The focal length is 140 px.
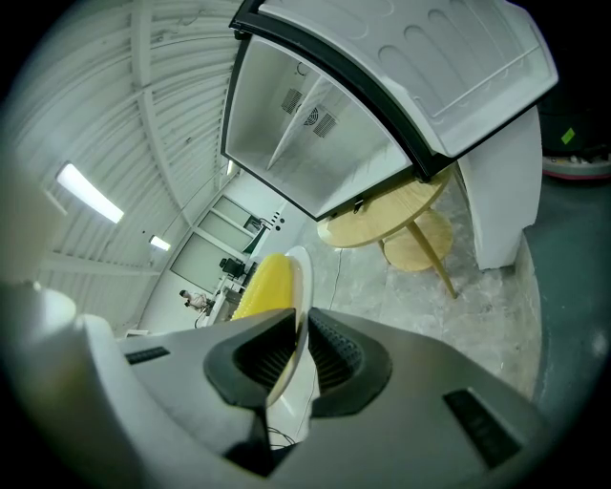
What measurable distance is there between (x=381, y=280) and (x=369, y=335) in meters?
1.080

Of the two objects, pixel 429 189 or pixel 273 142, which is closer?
pixel 429 189

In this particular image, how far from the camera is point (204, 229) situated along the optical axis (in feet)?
15.298

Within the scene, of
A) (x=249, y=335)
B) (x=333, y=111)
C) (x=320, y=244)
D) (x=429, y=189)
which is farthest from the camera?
(x=320, y=244)

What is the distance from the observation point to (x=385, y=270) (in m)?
0.998

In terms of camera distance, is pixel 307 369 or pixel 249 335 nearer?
pixel 249 335

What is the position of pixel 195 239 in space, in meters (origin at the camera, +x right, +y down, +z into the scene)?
(-3.980, -0.102, 4.470)

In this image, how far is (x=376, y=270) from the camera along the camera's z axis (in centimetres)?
106.0

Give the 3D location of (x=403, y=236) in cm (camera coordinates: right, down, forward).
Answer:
(54.0, -3.2, 71.0)

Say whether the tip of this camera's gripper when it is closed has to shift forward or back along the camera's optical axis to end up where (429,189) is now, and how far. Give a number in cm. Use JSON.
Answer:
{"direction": "forward", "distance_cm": 13.1}

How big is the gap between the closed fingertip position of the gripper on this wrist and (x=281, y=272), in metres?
0.041

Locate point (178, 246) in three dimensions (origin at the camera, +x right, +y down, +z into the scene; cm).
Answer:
(-451.5, 17.1, 413.4)

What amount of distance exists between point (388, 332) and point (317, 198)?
1.824 ft

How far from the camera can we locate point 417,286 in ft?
2.419

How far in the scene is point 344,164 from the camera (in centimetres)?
53.1

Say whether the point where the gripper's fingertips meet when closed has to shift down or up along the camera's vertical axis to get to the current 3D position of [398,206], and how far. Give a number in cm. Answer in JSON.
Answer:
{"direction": "up", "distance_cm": 13.4}

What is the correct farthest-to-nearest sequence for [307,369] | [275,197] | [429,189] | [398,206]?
[275,197]
[307,369]
[398,206]
[429,189]

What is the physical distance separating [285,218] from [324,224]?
8.107 feet

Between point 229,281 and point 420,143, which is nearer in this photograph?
point 420,143

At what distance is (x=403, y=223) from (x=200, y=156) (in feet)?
13.609

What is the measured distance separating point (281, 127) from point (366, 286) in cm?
114.2

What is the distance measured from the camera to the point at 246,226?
5211mm

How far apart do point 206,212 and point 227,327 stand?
6.003 meters

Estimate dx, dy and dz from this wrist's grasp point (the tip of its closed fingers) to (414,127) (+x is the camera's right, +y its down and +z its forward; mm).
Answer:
(185, -241, 58)

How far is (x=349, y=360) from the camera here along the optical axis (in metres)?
0.062

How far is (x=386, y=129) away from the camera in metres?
0.214

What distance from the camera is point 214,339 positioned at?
56 millimetres
